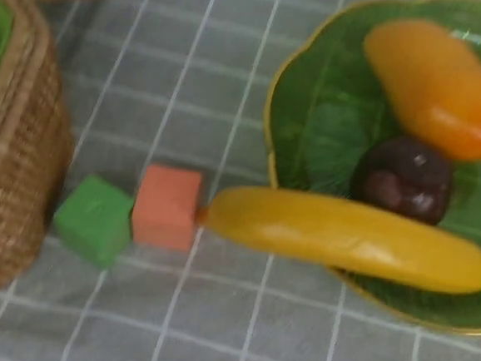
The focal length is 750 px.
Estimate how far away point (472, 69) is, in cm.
51.3
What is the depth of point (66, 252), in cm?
48.4
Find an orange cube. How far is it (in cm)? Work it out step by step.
Location: (167, 197)
Edge pixels: (159, 247), (173, 168)
Size in the image = √((173 - 159)² + (247 - 168)²) = 80 px
Actual size ≈ 5.1 cm
Distance from the camera = focal length × actual size / size in the image = 750 × 5.1 / 80 = 47.8 cm
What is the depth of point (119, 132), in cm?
54.8
